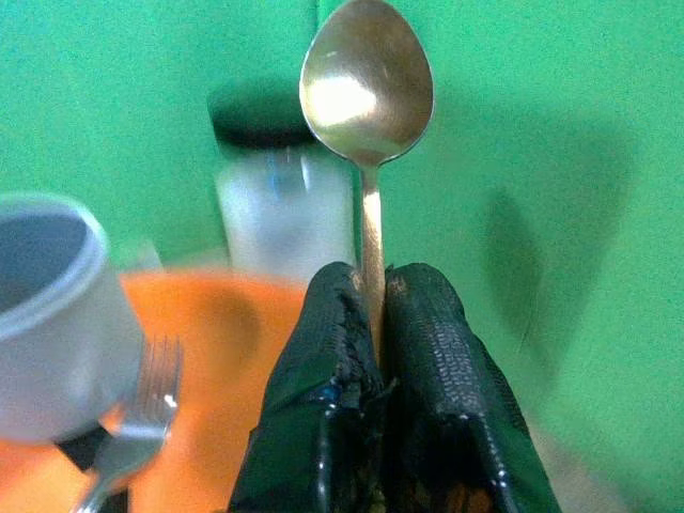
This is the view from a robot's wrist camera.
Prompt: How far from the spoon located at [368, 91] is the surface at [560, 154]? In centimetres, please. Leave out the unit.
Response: 11.2

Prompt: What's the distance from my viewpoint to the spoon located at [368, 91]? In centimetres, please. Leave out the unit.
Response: 12.1

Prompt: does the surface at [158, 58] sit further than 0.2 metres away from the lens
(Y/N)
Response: Y

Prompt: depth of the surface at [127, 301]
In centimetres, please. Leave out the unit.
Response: 19.6

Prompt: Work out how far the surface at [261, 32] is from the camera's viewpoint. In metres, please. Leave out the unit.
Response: 0.331

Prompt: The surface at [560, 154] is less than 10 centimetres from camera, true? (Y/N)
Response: N

